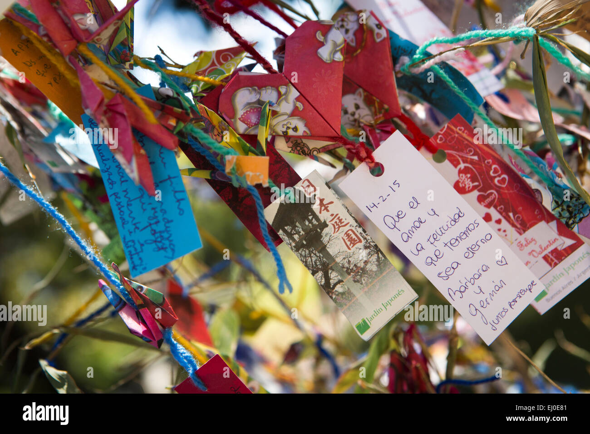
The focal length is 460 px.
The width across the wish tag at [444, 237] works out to 3.6 cm.
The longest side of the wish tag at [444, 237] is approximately 9.8 cm.
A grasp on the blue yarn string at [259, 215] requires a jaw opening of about 0.3 cm.
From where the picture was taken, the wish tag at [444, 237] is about 20.6 cm away.
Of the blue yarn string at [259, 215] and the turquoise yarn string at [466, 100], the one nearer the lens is the blue yarn string.
